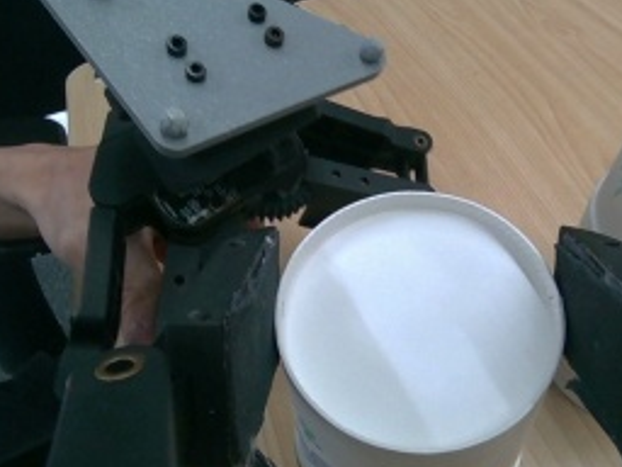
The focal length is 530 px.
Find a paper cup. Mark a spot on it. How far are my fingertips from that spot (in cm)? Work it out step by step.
Where the fingertips would meet: at (412, 276), depth ≈ 11.2 cm
Paper cup: at (419, 317), depth ≈ 9.1 cm
Ahead = object depth − fingertip depth = 9.1 − 11.2 = -2.1 cm
Right of the fingertips ≈ 0.0 cm
Down from the fingertips ≈ 0.6 cm
Total distance = √(ahead² + right² + down²) = √((-2.1)² + 0.0² + 0.6²) = 2.2 cm
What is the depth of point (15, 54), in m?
1.08
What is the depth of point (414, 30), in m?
0.45
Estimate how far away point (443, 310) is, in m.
0.09
